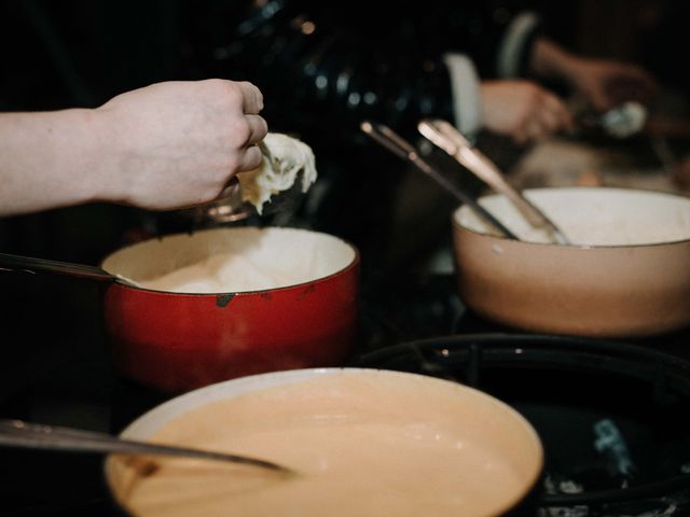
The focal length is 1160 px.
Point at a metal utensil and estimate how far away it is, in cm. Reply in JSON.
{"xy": [429, 170], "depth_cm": 100.4}
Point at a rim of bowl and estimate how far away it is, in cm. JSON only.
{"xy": [237, 293], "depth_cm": 83.5}
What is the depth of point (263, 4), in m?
1.374
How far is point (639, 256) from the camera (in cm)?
92.7
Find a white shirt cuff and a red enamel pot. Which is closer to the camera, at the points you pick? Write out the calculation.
White shirt cuff: pixel (465, 93), depth ≈ 148.3 cm
Red enamel pot: pixel (232, 316), depth ≈ 83.8 cm
Comparison: 83.8 < 148.3
Answer: red enamel pot
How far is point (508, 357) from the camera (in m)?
0.953
